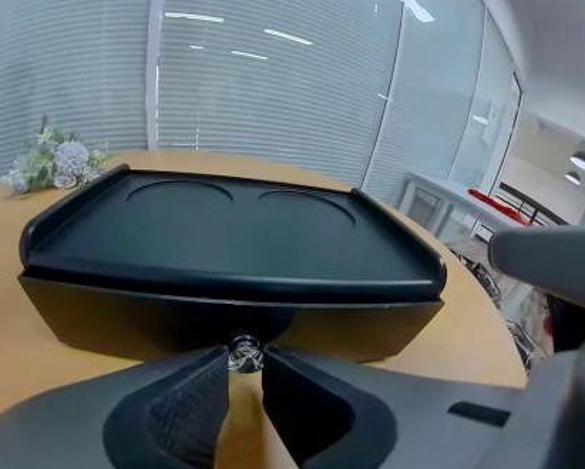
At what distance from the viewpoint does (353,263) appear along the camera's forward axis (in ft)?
0.402

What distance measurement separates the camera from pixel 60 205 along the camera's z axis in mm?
73

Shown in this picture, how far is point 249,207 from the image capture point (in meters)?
0.140

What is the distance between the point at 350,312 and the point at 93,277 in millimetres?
122

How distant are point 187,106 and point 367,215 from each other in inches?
28.28

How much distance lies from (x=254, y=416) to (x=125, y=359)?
0.281 ft

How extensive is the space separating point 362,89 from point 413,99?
0.420 meters

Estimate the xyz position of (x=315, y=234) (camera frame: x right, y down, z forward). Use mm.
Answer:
(14, 0, 134)

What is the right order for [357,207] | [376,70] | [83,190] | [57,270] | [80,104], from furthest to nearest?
[376,70] > [80,104] > [357,207] > [83,190] > [57,270]

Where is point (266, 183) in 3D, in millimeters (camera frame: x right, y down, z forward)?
(-21, -44, 180)

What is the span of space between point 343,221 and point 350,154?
100.8 centimetres

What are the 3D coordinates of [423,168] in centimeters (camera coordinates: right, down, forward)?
(93.0, -45.7, 143.9)

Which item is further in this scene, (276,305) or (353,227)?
(353,227)

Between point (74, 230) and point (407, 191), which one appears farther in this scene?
point (407, 191)

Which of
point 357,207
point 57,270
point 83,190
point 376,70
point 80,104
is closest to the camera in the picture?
point 57,270

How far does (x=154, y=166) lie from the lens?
416 mm

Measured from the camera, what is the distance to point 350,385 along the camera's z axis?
6.1cm

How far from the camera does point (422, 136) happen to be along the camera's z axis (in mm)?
1261

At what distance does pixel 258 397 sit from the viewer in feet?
0.347

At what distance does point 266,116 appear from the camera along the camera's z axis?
0.757 m

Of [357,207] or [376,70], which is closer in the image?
[357,207]

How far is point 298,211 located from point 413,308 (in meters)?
0.095

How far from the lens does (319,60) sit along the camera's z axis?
2.420 ft
